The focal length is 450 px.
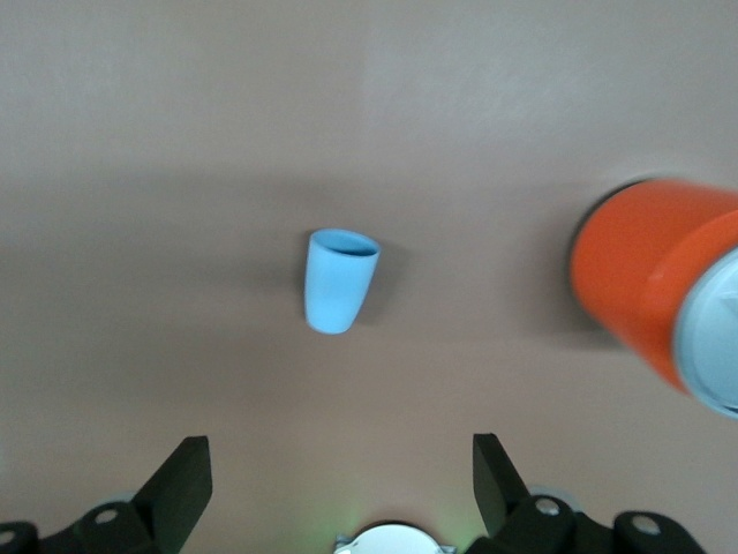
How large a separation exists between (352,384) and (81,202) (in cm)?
41.0

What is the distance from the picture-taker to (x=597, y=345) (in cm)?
56.3

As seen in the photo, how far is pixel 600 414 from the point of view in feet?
1.955

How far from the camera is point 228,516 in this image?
697 mm

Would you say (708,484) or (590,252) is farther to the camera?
(708,484)

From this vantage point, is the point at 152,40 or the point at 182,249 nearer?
the point at 152,40

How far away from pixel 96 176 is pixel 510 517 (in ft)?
1.922

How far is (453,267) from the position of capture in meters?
0.541

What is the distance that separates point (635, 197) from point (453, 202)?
188 mm

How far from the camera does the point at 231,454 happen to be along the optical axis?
2.151 ft

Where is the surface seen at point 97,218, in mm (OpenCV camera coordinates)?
(-339, -74, 546)

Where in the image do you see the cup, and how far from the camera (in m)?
[339,281], 0.491 m

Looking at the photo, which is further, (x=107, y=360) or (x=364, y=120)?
(x=107, y=360)

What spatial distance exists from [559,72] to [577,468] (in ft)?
1.698

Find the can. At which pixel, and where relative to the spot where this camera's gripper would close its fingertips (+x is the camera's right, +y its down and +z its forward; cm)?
(646, 287), offset (24.2, -5.2, 21.0)

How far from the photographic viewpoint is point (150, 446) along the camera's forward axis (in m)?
0.659

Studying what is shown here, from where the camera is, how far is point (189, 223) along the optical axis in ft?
1.778

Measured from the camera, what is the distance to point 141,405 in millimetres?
635

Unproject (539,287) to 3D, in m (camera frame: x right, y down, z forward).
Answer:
(0.204, 0.011, 0.543)
